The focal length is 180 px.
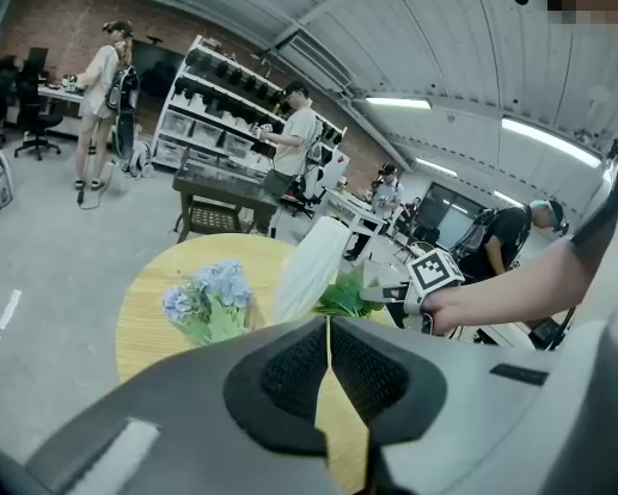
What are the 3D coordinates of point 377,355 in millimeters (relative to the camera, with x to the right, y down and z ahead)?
(33, 55, 82)

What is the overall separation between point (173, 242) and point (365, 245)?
224.2 cm

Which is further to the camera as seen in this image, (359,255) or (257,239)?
(359,255)

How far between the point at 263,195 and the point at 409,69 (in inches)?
107.30

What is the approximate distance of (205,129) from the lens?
2.15 m

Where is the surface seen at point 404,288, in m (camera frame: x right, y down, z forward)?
(0.174, 0.079, 0.305)

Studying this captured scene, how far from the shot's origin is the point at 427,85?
5.565ft

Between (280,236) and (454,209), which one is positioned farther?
(454,209)

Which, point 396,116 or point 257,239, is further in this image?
point 396,116

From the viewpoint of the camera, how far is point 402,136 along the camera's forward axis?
153.16 inches

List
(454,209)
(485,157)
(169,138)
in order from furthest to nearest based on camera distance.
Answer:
(454,209)
(485,157)
(169,138)

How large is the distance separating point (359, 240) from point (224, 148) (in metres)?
2.54

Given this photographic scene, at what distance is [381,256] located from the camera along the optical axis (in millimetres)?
3572

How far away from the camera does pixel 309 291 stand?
0.27 metres

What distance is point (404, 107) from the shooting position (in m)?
2.57

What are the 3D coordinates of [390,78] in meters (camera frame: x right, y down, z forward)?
(1.273, -2.716, 2.012)

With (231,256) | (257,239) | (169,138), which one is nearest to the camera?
(231,256)

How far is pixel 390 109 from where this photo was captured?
2.92 metres

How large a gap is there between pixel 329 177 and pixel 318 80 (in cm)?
202.4

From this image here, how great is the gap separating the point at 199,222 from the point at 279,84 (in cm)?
312.0

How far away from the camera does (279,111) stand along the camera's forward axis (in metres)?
2.58

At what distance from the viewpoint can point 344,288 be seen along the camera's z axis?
40.0 cm

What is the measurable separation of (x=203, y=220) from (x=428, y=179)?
217.94 inches
